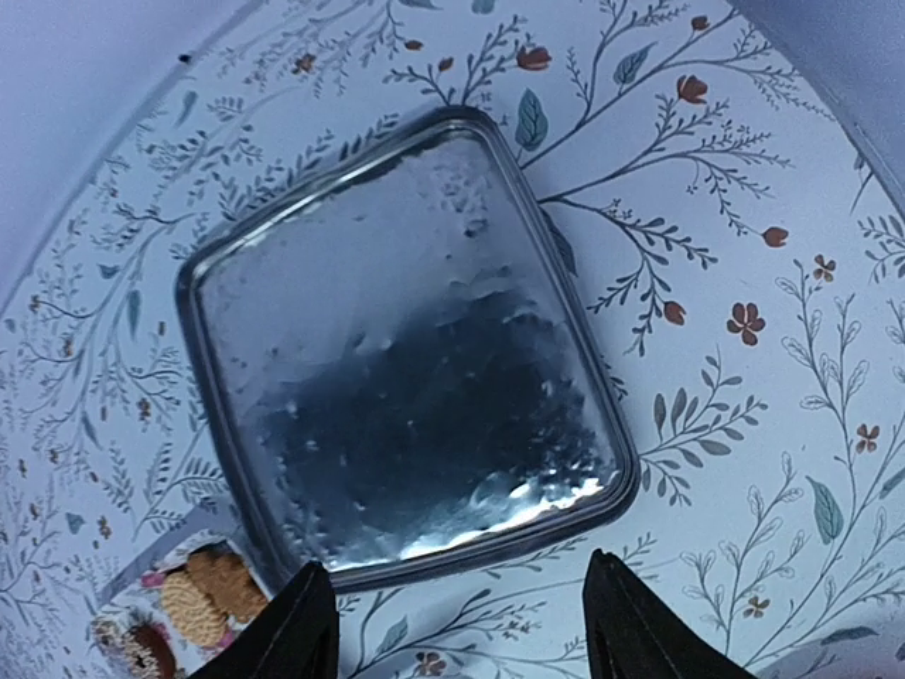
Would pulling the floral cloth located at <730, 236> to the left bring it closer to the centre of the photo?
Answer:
yes
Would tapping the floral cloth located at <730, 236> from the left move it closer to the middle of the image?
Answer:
no
